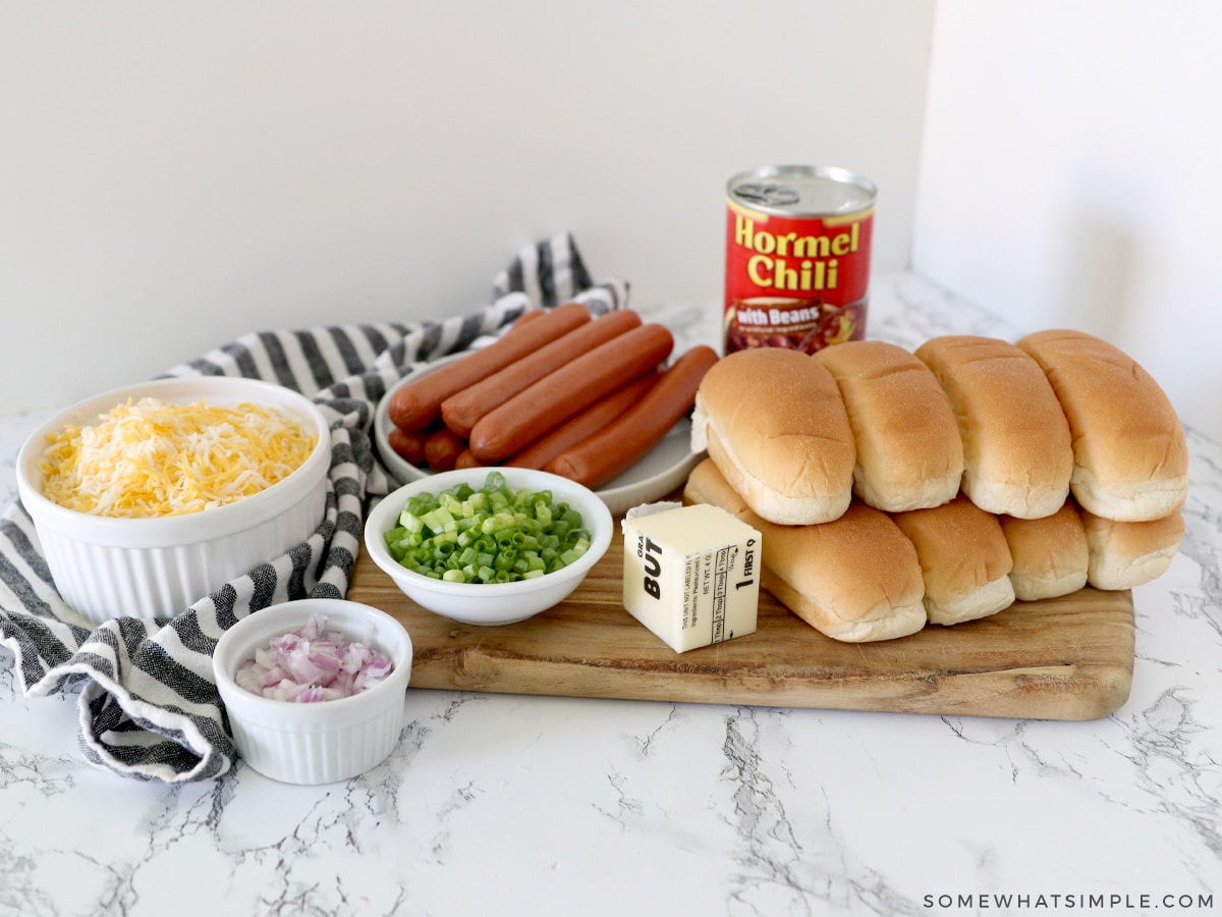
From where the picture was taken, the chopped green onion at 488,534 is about 74.9 cm away.
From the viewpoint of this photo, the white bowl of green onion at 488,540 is 74.7 cm away.
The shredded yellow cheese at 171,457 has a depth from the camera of 75.8 cm.
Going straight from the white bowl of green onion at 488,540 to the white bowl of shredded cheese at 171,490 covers 13.5 cm.
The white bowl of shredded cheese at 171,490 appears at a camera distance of 74.8 cm.
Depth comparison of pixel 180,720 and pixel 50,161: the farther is pixel 50,161.
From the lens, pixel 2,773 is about 69.6 cm away.
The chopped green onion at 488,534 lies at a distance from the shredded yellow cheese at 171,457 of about 13.9 cm.
